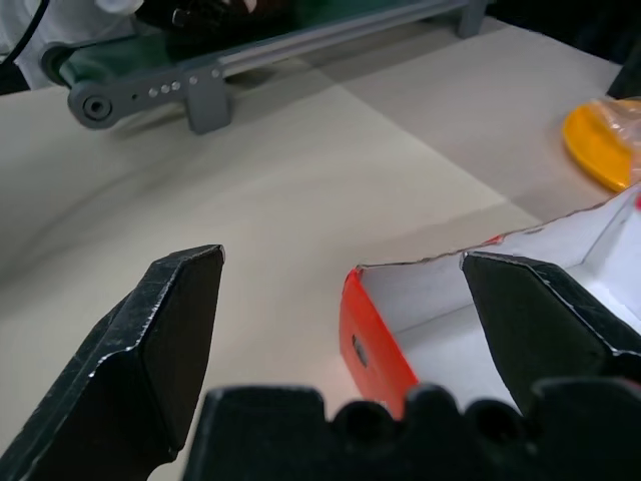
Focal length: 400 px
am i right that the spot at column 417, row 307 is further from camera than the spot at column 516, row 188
Nope.
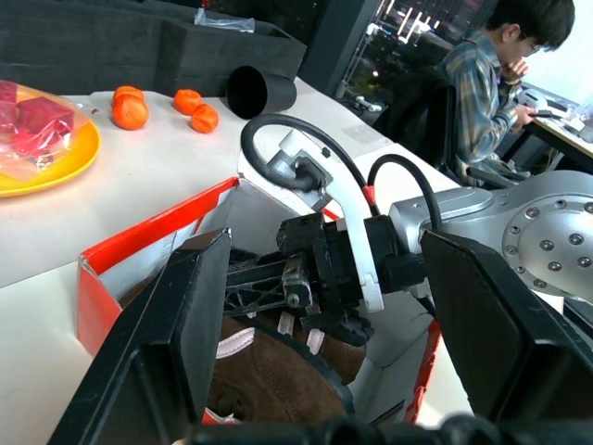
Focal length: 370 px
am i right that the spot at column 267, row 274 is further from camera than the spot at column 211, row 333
Yep.
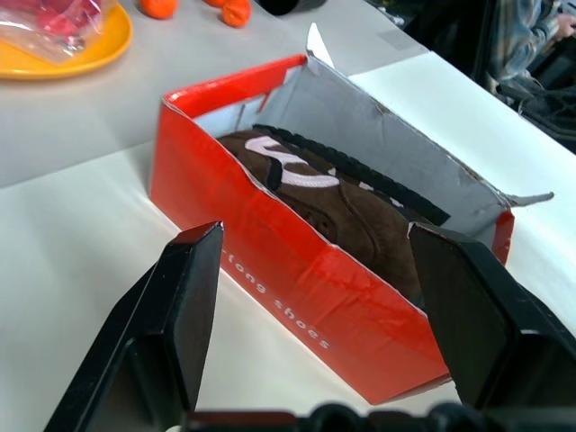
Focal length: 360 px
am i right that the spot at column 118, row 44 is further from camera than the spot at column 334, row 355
Yep.
